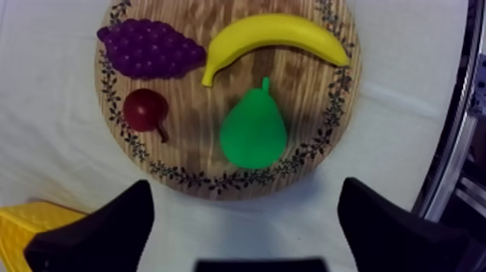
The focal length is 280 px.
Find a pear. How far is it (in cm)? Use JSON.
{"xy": [252, 134], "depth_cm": 28.3}
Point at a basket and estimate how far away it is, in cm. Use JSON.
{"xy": [29, 223], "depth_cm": 30.2}
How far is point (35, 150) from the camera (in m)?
0.403
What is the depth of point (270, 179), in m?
0.343
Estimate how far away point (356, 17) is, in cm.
29.6
